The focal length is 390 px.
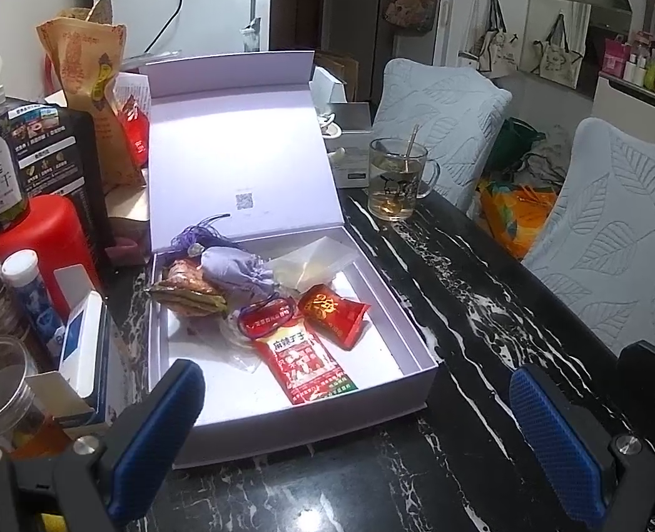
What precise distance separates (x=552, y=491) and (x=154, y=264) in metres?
0.432

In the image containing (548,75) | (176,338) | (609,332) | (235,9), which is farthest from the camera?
(548,75)

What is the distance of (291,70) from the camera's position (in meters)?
0.472

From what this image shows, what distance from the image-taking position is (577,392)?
0.316 metres

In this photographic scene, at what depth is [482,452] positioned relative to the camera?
276 mm

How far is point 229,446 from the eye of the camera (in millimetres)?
257

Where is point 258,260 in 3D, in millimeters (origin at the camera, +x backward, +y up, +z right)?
(-368, 5, -67)

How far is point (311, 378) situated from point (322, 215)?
19.7 cm

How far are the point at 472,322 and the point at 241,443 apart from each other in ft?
0.908

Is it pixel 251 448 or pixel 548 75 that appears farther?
pixel 548 75

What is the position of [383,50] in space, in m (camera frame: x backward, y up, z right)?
(-2.709, 1.728, 0.430)

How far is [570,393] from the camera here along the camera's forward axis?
0.316 meters

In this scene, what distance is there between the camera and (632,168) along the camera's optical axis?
0.515 meters

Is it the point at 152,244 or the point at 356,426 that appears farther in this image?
the point at 152,244

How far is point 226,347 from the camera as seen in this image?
0.362 m

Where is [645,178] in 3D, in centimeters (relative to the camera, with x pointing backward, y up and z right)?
(-49.7, 15.3, 56.5)

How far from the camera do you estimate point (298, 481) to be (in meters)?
0.259

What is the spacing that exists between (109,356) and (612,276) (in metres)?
0.728

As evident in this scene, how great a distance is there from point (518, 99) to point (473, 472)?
2.444m

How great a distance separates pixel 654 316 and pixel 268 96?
2.282ft

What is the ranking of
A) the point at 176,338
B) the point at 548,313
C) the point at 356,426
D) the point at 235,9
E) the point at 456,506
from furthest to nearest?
the point at 235,9, the point at 548,313, the point at 176,338, the point at 356,426, the point at 456,506

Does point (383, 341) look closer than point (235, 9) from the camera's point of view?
Yes

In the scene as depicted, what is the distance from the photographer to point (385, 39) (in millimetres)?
2620
